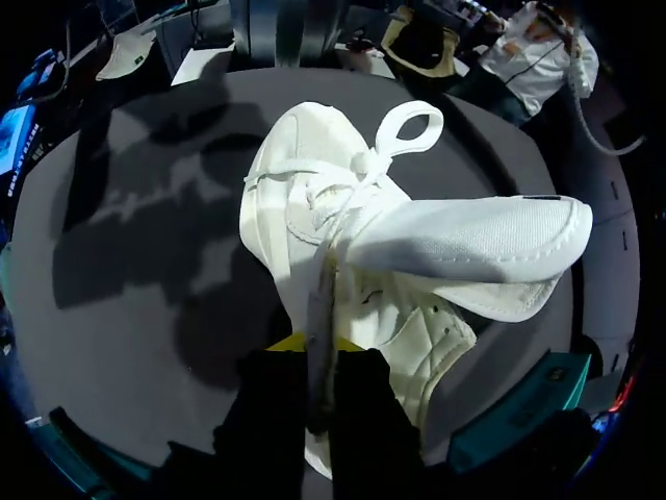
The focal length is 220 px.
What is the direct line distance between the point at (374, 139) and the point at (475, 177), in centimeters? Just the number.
18.8
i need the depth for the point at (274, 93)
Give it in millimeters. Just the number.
252
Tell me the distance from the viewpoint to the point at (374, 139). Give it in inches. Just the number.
10.3
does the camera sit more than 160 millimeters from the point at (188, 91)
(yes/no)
yes
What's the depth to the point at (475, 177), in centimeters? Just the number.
28.9
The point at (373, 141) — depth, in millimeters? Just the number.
260
